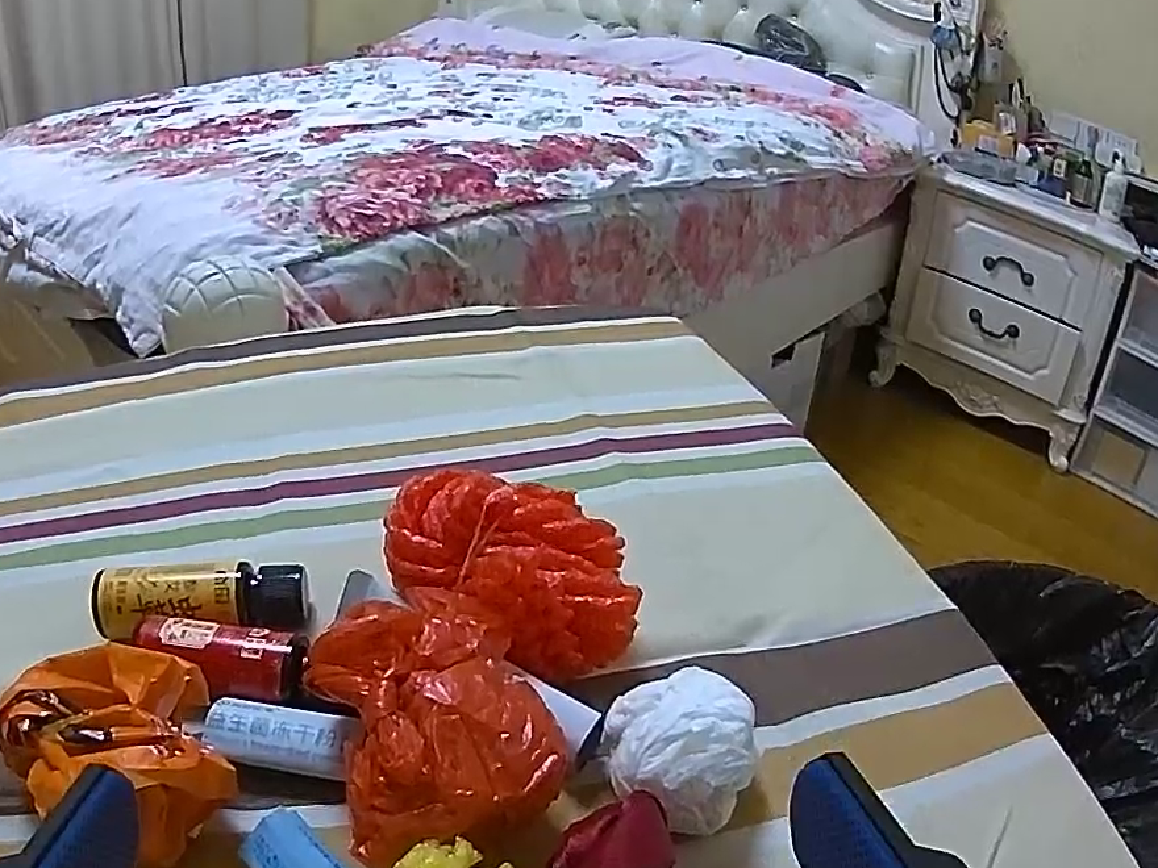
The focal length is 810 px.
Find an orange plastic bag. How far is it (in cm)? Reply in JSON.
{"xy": [462, 747], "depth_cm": 17.0}
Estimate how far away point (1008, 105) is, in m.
1.437
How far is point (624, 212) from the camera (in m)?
0.837
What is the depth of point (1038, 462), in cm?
149.9
